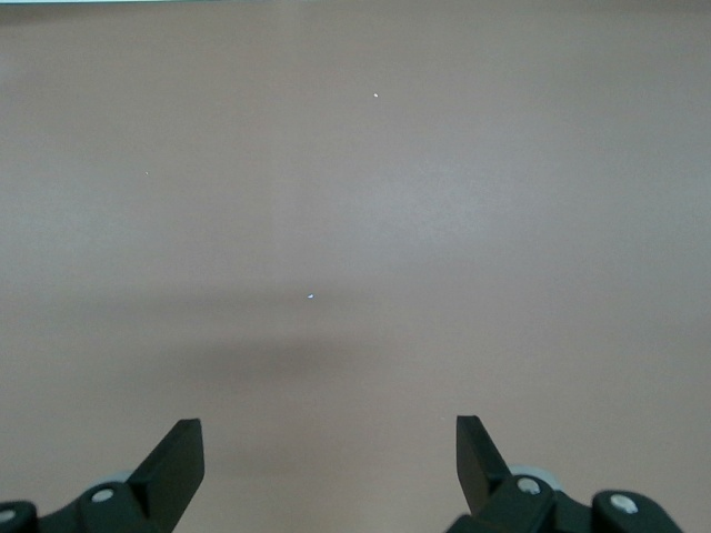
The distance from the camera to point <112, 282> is 24.4 inches.
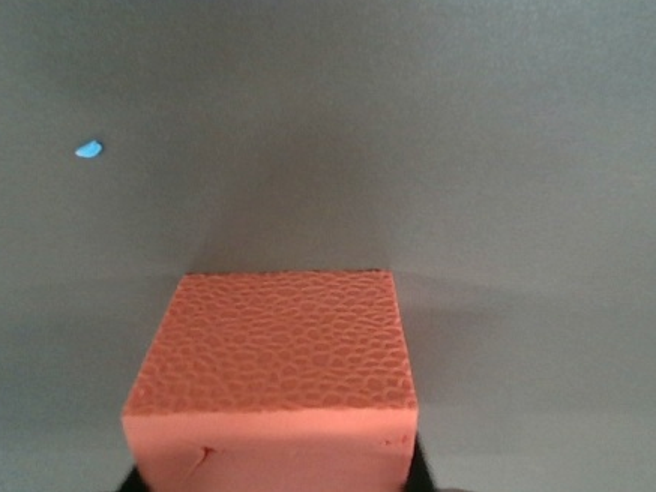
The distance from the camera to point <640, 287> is 6.8 inches.
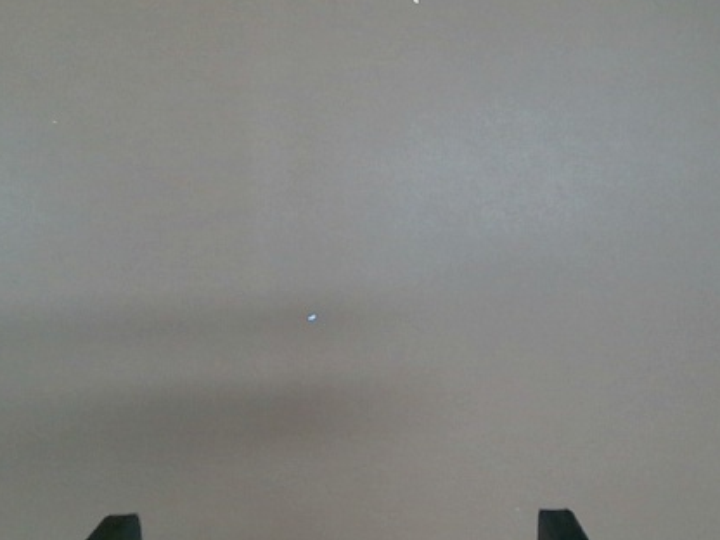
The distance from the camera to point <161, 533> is 25.0 inches.
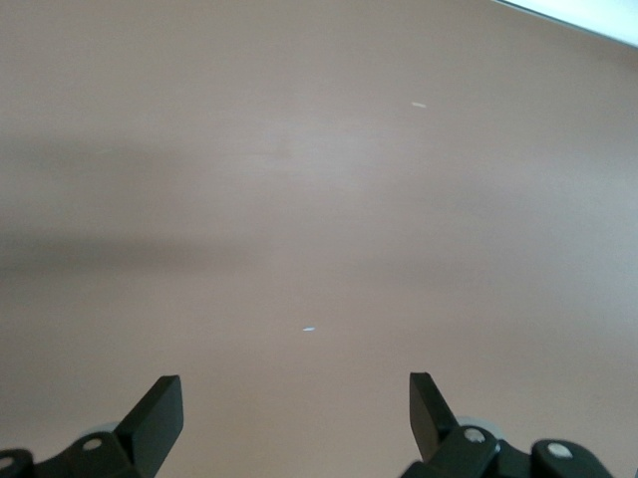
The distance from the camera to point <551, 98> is 19.6 inches.
